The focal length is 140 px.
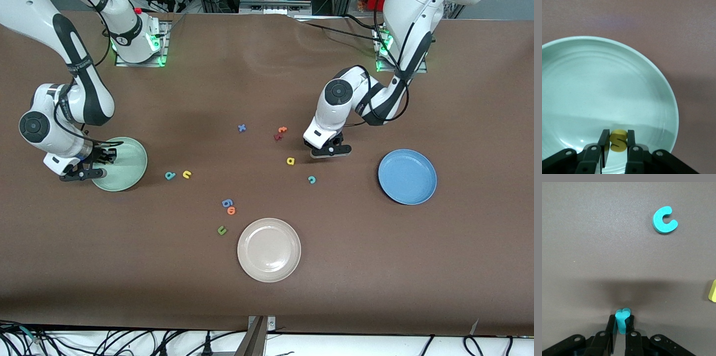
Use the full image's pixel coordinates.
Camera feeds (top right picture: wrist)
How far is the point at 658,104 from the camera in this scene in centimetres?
16.7

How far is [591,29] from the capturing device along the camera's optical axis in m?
0.153

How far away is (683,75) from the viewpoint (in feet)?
0.552

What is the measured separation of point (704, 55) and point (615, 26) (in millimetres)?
107

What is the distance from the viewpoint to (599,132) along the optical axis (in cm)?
18.4

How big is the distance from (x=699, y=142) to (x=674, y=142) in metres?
0.058

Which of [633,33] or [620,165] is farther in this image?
[620,165]

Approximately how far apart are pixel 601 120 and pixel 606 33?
0.105 meters

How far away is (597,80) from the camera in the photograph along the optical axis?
0.543ft

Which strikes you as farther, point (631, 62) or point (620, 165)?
point (620, 165)

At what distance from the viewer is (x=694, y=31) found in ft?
0.508

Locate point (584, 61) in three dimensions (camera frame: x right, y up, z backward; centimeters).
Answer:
(-5.1, 2.9, -15.9)

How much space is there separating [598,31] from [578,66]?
45 mm

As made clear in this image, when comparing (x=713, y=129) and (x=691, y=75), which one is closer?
(x=691, y=75)

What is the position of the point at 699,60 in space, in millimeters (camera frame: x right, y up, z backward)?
(83, 31, -164)

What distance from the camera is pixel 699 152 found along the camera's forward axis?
19.8 cm

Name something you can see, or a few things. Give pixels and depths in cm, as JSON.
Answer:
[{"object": "green plate", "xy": [584, 90], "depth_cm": 16.9}]

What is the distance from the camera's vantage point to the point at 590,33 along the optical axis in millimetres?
154
